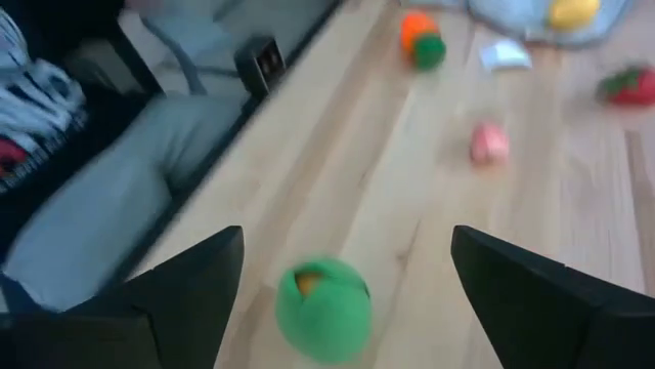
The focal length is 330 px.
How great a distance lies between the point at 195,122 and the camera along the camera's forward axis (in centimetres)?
62.5

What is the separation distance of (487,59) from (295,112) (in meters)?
0.208

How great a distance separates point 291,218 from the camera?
275mm

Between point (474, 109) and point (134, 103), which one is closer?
point (474, 109)

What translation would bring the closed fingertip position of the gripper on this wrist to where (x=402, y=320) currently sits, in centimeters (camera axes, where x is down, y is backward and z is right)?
(7.0, -10.6, 3.9)

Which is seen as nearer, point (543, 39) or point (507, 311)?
point (507, 311)

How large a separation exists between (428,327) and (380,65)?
0.911 feet

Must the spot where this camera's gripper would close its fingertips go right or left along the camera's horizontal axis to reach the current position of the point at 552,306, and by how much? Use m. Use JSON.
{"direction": "right", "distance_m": 0.037}

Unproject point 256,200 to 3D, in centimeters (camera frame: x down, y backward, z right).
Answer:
(1.4, -29.3, -6.1)

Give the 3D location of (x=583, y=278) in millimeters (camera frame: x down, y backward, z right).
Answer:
(21, -73, 57)

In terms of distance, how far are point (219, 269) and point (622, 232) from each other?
0.270 meters

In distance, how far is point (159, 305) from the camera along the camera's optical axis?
0.059 m

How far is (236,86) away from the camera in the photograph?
0.361 meters

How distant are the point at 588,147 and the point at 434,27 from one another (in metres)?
0.186

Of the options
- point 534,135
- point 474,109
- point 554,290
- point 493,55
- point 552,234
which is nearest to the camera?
point 554,290

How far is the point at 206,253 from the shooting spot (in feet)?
0.267

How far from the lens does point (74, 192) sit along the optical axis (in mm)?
555

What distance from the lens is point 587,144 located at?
26.7 cm

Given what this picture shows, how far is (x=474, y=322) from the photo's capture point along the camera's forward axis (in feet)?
0.681

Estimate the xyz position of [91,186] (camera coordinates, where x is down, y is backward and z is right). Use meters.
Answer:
(0.003, -0.559, -0.395)

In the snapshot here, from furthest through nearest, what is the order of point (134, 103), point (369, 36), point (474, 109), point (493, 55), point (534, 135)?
point (134, 103)
point (369, 36)
point (493, 55)
point (474, 109)
point (534, 135)

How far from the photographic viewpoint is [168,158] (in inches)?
22.93

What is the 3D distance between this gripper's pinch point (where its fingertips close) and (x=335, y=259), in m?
0.143

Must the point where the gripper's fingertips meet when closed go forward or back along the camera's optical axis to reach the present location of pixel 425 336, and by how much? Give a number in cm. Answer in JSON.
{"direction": "forward", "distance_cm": 9.8}

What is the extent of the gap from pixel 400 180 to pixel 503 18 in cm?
24.7

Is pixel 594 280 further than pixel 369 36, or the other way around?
pixel 369 36

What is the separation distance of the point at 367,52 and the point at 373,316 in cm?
29.8
